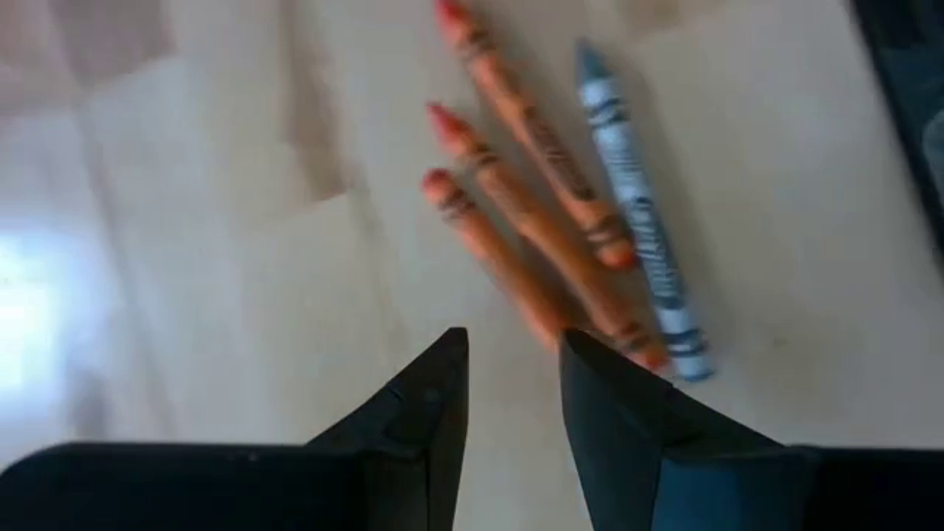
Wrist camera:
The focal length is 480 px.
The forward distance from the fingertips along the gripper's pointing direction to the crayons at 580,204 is 2.3 cm.
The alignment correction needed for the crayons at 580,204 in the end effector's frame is 1.6 cm right and 2.9 cm up.
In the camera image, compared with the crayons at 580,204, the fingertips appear lower.
